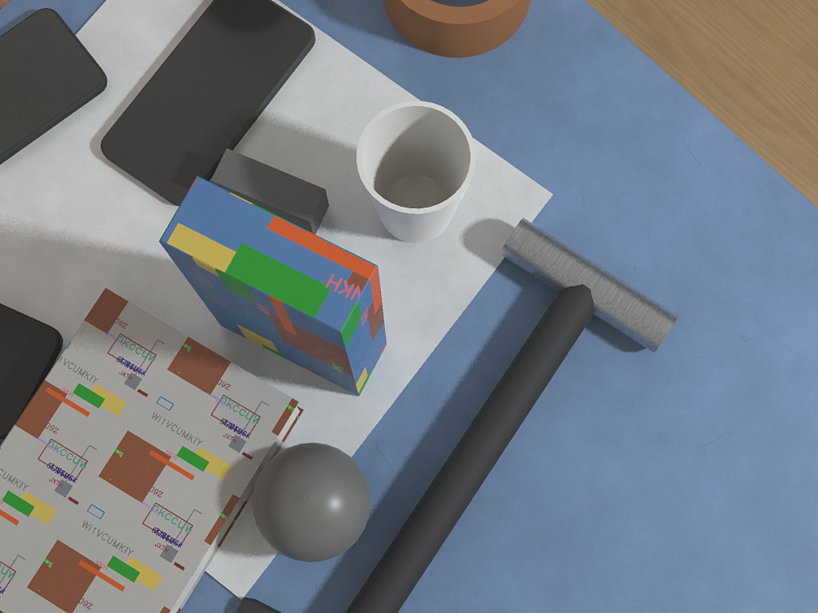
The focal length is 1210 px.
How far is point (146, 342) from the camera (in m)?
0.70
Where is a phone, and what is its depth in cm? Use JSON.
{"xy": [207, 94], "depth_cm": 76.5}
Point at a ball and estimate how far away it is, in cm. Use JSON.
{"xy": [311, 502], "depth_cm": 64.9}
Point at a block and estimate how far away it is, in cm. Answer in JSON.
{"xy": [272, 190], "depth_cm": 72.6}
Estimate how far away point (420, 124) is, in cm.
69.5
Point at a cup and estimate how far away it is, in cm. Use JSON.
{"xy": [416, 168], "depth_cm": 74.8}
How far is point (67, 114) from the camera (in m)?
0.77
